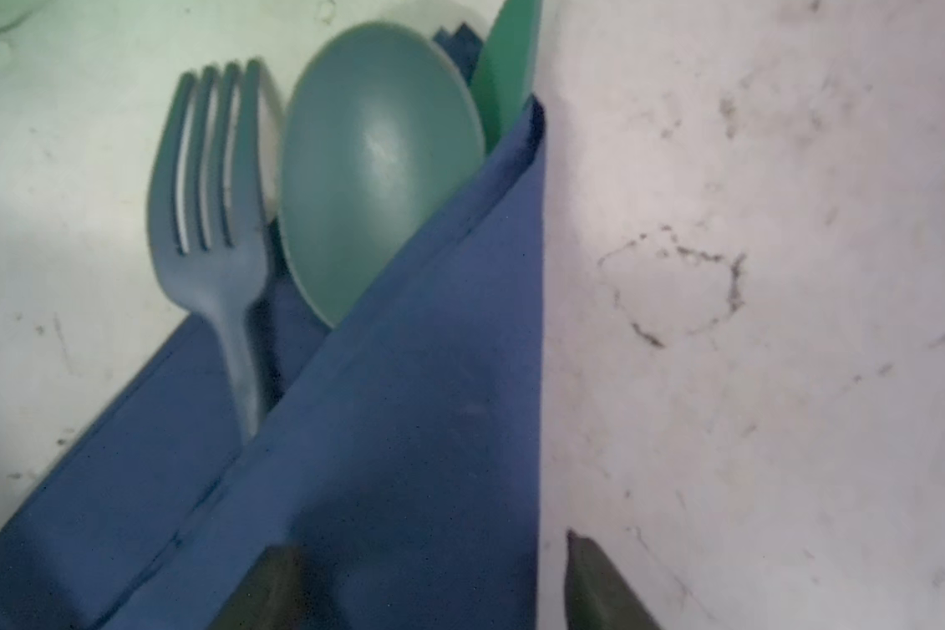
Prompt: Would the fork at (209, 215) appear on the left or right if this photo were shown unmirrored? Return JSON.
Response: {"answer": "left"}

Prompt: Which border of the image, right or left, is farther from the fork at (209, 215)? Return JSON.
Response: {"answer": "right"}

